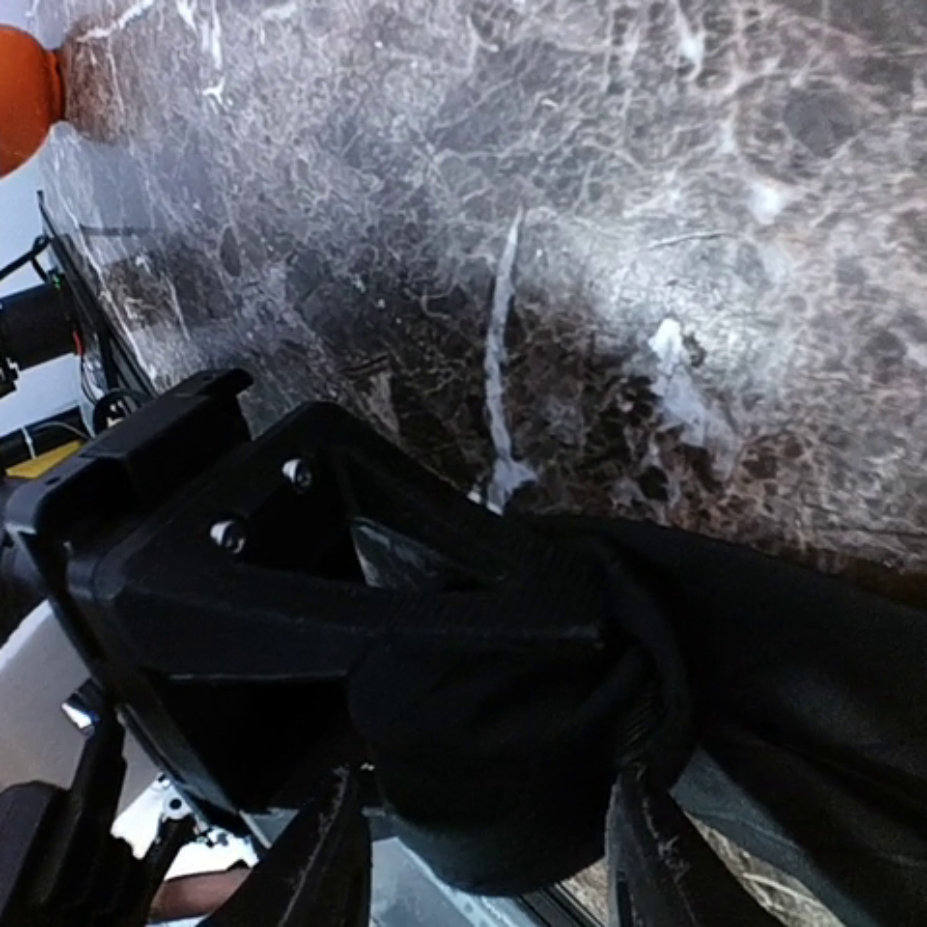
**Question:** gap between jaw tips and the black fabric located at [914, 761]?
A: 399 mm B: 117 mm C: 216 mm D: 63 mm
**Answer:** D

